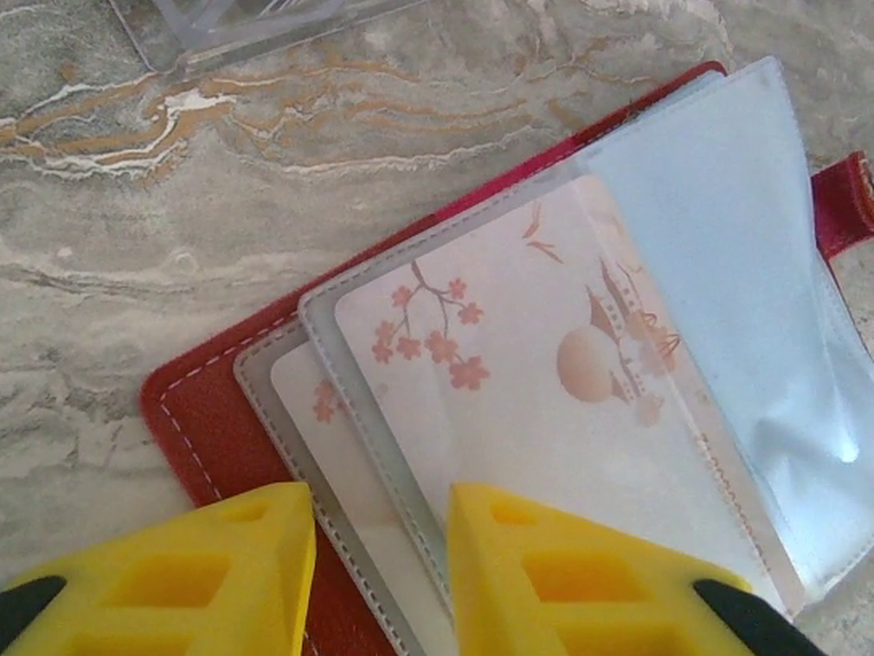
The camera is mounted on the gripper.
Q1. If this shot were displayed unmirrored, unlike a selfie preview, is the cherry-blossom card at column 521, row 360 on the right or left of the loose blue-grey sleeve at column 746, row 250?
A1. left

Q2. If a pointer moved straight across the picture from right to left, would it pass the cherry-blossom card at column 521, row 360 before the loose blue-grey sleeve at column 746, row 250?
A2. no

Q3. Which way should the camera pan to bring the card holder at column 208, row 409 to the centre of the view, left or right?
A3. left

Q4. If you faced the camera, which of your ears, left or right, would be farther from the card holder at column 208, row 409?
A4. left

